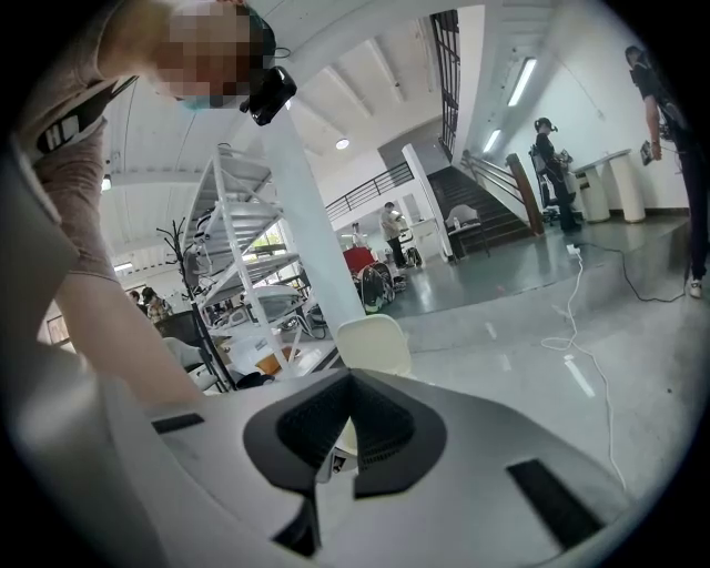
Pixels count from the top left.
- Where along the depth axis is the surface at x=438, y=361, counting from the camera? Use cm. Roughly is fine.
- 89 centimeters
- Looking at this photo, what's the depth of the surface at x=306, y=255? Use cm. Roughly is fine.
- 110 centimeters
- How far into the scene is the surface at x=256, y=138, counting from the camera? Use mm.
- 1358 millimeters
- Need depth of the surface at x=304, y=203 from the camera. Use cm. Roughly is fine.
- 107 centimeters
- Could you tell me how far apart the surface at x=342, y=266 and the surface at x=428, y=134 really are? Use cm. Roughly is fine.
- 615 centimeters
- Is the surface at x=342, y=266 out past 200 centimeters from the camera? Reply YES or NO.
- NO
